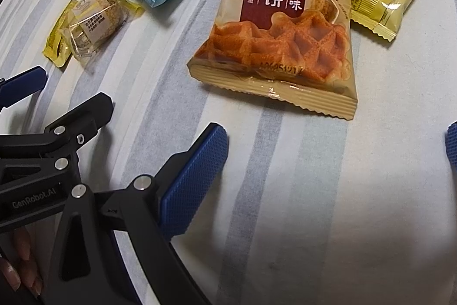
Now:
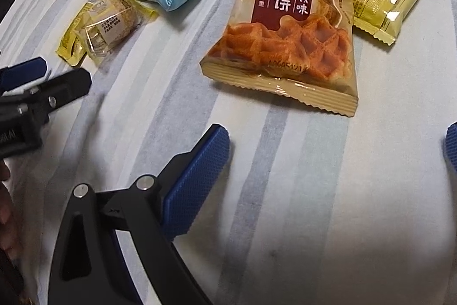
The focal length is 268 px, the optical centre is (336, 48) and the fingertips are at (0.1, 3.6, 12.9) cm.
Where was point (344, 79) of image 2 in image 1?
[342, 80]
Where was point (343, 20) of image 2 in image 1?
[340, 15]
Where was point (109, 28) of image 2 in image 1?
[94, 26]
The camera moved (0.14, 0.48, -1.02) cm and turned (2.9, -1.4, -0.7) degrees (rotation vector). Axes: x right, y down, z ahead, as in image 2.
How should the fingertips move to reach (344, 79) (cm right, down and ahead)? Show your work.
Match in image 1: (342, 80)
Lens distortion: small
Without the rotation = (342, 80) rotated by (-2.9, 1.4, 0.7) degrees = (348, 94)
Disparity in y = 94 - 79 = 15 px
Pixels from centre = 94 - 48 = 46 px
Depth = (focal length · move down - pixels from centre · move ahead) / disparity = (268 · 0.48 - 46 · (-1.02)) / 15 = (128.64 - (-46.92)) / 15 = 175.56 / 15 = 11.7 cm
Right of the camera = (x - centre x) · depth / focal length = (344 - 336) · 11.7 / 268 = 0.3 cm
Down from the camera = (y - centre y) · depth / focal length = (79 - 48) · 11.7 / 268 = 1.4 cm
From the fingertips = (right, down, depth) - fingertips = (0.3, 1.4, 11.7) - (0.1, 3.6, 12.9) = (0.2, -2.2, -1.2) cm
If I closed now, would that point be between the fingertips? no
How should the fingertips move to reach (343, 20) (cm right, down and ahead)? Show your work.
Match in image 1: (340, 15)
Lens distortion: small
Without the rotation = (340, 15) rotated by (-2.9, 1.4, 0.7) degrees = (347, 29)
Disparity in y = 29 - 20 = 9 px, too small to triangulate
Estimated depth ≈ 13.8 cm
Right of the camera = (x - centre x) · depth / focal length = (343 - 336) · 13.8 / 268 = 0.4 cm
Down from the camera = (y - centre y) · depth / focal length = (20 - 48) · 13.8 / 268 = -1.4 cm
From the fingertips = (right, down, depth) - fingertips = (0.4, -1.4, 13.8) - (0.1, 3.6, 12.9) = (0.3, -5.0, 0.9) cm
If I closed now, would that point be between the fingertips? no
